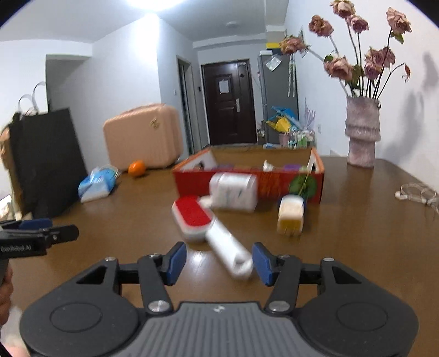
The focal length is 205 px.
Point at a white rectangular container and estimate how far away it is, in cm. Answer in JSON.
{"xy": [233, 192], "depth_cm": 37.9}
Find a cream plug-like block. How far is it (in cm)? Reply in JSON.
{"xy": [290, 216], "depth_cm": 30.3}
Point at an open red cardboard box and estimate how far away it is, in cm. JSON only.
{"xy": [192, 181], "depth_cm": 45.6}
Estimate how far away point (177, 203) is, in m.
0.400
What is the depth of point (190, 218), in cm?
34.0
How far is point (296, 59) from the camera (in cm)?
230.4
